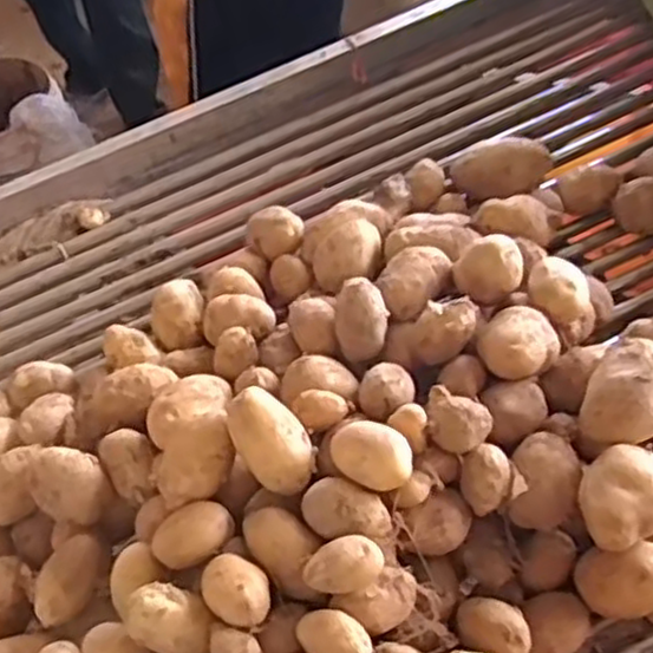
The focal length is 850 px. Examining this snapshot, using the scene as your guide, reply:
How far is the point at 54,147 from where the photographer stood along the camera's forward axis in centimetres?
206.3

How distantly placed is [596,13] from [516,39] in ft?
0.405

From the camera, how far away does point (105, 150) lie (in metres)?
1.111

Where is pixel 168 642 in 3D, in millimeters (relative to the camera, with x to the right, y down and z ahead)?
(-121, 242, 616)

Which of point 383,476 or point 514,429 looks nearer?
point 383,476

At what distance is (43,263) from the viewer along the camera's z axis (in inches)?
41.06

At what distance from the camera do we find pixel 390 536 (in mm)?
650

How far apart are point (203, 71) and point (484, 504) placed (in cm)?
127.9

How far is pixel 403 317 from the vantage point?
0.816 metres

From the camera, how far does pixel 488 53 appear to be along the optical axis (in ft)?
4.288

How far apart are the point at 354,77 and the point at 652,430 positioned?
0.696 meters

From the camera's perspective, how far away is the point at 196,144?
3.778 ft

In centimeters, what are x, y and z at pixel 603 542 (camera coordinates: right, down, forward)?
(21.6, 17.1, 66.4)

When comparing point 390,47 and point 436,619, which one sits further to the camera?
point 390,47

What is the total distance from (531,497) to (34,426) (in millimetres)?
487

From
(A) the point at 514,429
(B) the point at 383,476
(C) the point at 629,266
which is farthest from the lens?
(C) the point at 629,266

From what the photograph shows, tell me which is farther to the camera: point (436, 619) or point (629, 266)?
point (629, 266)

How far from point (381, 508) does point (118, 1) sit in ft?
7.328

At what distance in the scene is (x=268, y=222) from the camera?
986 millimetres

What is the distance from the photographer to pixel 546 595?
700mm

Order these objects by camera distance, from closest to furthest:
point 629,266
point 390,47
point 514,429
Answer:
point 514,429
point 629,266
point 390,47

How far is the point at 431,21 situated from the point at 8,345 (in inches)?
28.34

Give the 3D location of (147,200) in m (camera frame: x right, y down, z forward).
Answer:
(-0.241, -0.163, 1.148)
